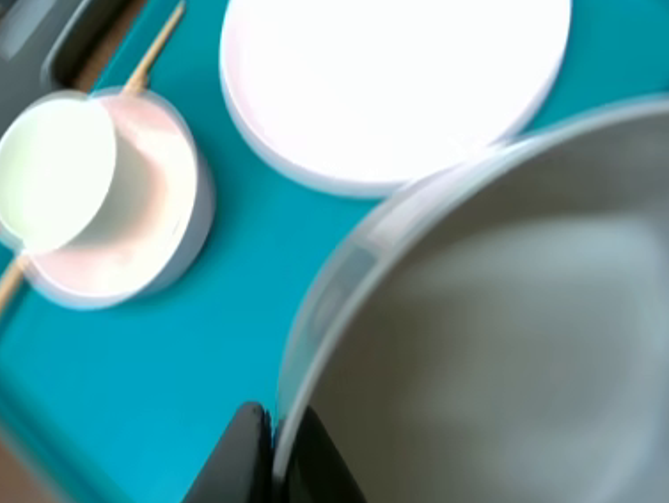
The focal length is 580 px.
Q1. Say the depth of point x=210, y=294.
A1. Point x=210, y=294 lies at roughly 32.9 cm from the camera.

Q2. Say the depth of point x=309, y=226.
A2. Point x=309, y=226 lies at roughly 32.2 cm from the camera.

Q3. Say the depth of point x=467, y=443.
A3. Point x=467, y=443 lies at roughly 13.0 cm from the camera.

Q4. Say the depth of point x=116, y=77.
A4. Point x=116, y=77 lies at roughly 36.1 cm from the camera.

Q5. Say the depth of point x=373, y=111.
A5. Point x=373, y=111 lies at roughly 31.6 cm from the camera.

